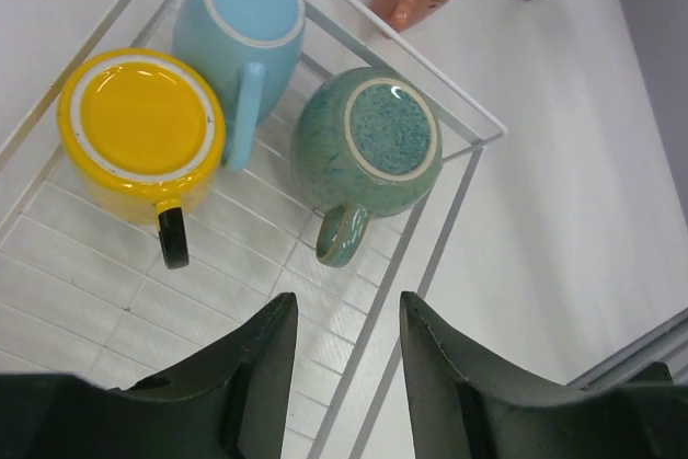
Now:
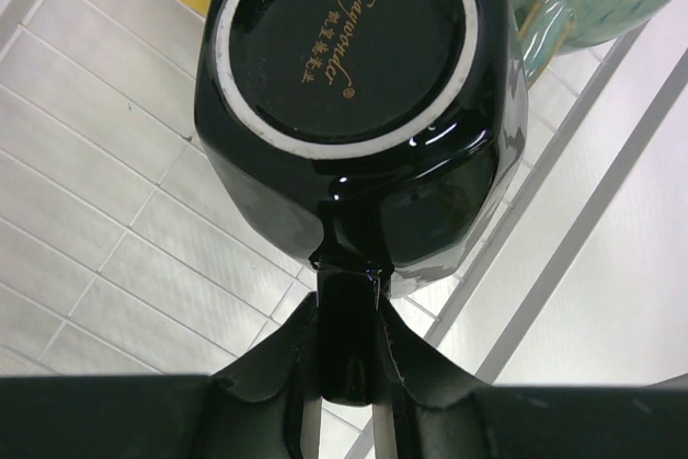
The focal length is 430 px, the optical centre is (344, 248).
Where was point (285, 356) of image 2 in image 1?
on the gripper
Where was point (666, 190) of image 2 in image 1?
[482, 278]
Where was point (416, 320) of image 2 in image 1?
[318, 409]
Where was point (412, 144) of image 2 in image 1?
moved
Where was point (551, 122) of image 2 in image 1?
[392, 245]
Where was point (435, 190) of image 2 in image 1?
moved
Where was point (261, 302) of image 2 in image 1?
hidden
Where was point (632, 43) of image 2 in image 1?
[437, 185]
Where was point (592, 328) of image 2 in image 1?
hidden
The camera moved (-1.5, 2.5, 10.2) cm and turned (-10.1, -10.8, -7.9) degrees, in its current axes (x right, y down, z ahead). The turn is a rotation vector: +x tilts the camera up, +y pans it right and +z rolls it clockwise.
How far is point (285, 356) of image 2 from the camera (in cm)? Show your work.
In image 1: it moves with the camera, so can't triangulate
Estimated depth ≈ 8.9 cm
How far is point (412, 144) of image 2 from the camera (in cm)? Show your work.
In image 1: it moved, so can't triangulate
Estimated depth ≈ 7.6 cm
